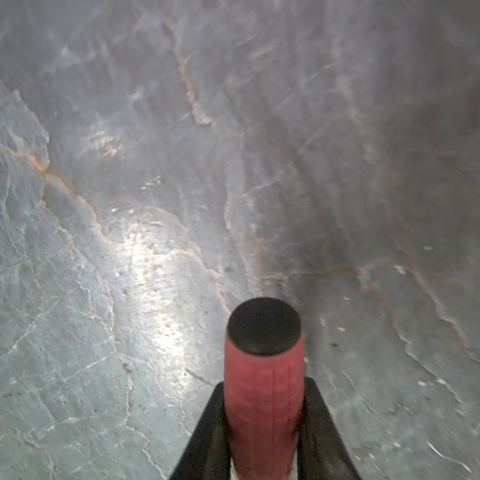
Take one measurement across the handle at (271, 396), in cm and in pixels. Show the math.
Physical size ≈ 1.9 cm
Opposite edges: (224, 396), (303, 397)
Size in the image = sqrt((303 - 224)^2 + (397 - 396)^2) = 79 px
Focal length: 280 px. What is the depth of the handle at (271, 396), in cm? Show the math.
Depth = focal length * physical size / size in the image = 280 * 1.9 / 79 = 6.7 cm
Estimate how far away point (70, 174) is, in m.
0.11
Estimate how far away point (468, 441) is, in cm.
15.3
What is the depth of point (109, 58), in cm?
10.4
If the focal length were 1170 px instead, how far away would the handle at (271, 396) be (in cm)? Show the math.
Depth = focal length * physical size / size in the image = 1170 * 1.9 / 79 = 28.1 cm
